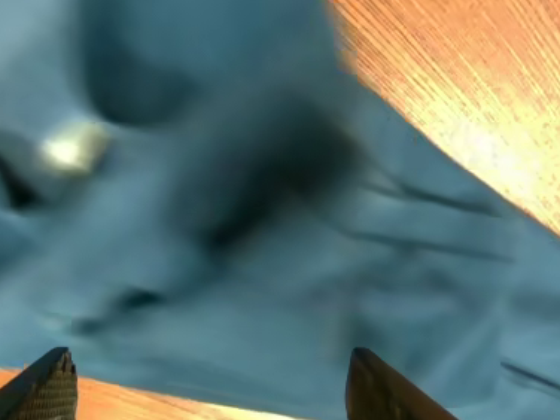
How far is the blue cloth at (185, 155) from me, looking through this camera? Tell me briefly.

The camera is 0.183m from the blue cloth at (185, 155).

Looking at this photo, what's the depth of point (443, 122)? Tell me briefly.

Somewhere near 0.208m.

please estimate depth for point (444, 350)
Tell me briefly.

About 0.283m.

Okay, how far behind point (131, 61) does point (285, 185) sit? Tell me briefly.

About 0.044m.

